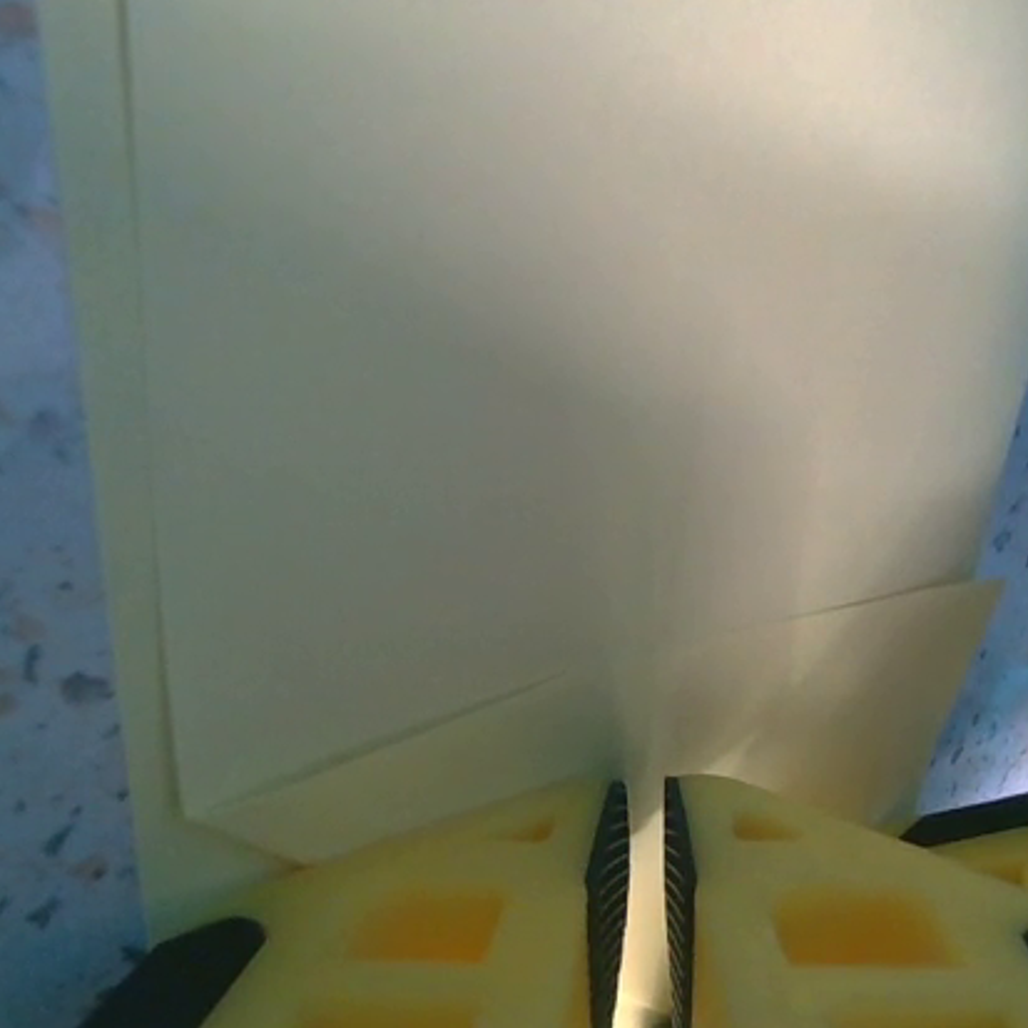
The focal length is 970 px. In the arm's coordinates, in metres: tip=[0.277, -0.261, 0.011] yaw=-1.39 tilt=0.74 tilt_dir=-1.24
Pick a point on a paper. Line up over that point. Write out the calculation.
Paper: at (581, 317)
Going straight down, the gripper lands at: (619, 804)
Offset right in the picture ~ -0.003 m
Offset up in the picture ~ 0.049 m
Picture right, in the arm's axes = (cos(yaw), sin(yaw)) = (cos(-1.39), sin(-1.39)) = (0.180, -0.984)
Picture up, in the arm's axes = (-sin(yaw), cos(yaw)) = (0.984, 0.180)
Move = offset right * picture right + offset up * picture up = -0.003 * (0.180, -0.984) + 0.049 * (0.984, 0.180) = (0.048, 0.012) m
Target = tip + move = (0.277, -0.261) + (0.048, 0.012) = (0.325, -0.249) m
Length of the move = sqrt(0.048**2 + 0.012**2) = 0.049 m
Lined up already (within 0.02 m)? 0.049 >= 0.02, so no
